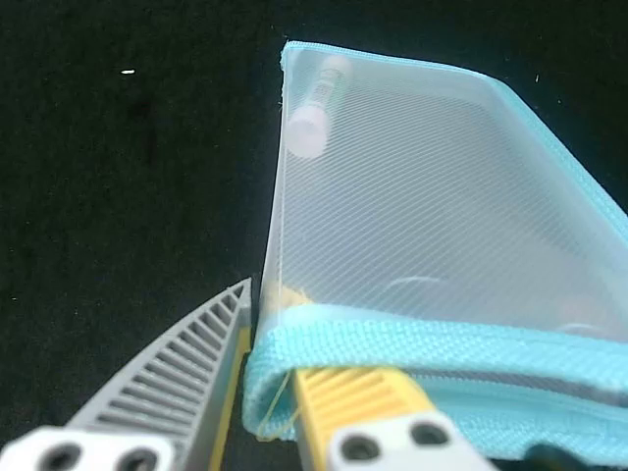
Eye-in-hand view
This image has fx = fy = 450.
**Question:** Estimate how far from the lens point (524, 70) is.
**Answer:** Maybe 273 mm.

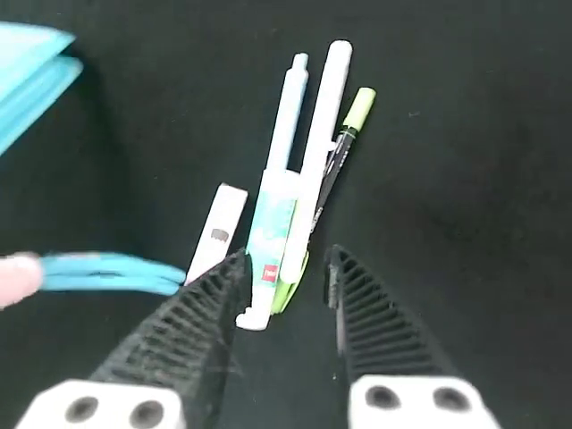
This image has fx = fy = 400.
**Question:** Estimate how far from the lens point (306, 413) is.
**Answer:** Maybe 230 mm.

